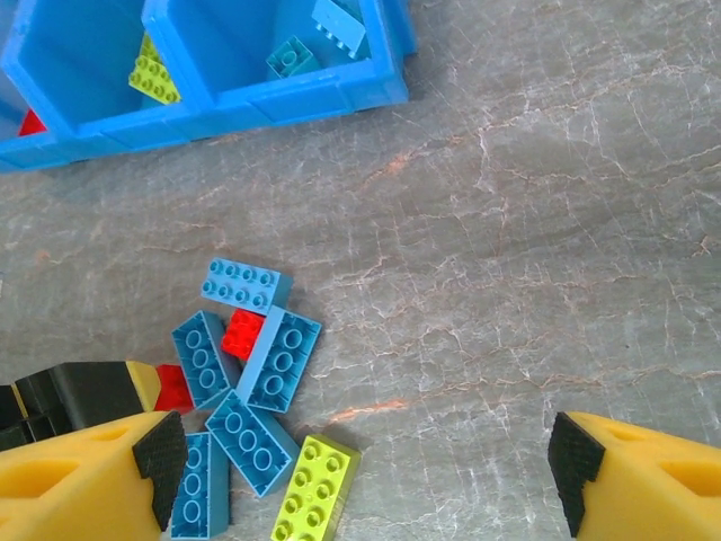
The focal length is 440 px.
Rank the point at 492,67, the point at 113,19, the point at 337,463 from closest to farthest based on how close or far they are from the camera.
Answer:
the point at 337,463
the point at 492,67
the point at 113,19

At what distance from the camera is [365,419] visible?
28.0cm

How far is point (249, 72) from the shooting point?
1.205 feet

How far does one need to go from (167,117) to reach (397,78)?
0.188m

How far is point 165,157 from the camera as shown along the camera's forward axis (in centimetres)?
41.8

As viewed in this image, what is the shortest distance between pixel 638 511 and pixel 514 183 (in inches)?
9.67

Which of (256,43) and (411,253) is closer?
(411,253)

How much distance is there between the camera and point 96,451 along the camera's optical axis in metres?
0.072

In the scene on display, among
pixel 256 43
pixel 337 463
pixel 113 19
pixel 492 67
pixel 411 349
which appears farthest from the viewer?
pixel 113 19

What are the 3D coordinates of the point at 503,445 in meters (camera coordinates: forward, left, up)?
(0.248, -0.078, -0.101)

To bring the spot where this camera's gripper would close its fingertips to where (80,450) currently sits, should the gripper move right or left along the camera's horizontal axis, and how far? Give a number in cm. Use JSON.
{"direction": "left", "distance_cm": 4.7}

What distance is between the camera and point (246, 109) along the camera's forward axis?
0.328 m

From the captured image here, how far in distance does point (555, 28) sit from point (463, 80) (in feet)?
0.231

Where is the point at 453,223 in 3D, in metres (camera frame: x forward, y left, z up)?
(0.294, -0.059, 0.029)

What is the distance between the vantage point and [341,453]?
0.261 metres

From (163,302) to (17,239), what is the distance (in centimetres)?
23.6

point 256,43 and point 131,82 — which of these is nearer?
point 256,43

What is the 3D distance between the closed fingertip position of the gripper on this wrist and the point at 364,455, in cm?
19.9

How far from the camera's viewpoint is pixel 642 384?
23.1cm

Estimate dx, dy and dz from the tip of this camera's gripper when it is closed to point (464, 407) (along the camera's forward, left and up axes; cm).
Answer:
(16.7, -5.9, -4.8)

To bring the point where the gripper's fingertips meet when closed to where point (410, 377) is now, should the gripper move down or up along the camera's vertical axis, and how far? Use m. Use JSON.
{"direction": "down", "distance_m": 0.034}

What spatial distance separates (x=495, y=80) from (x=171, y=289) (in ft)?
0.992

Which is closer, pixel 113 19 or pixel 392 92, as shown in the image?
pixel 392 92

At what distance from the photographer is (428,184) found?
0.309 meters

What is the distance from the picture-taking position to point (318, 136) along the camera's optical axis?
0.356 metres

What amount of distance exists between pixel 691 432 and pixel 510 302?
10.8 centimetres

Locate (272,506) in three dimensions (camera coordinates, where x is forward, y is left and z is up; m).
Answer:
(0.287, 0.061, -0.157)
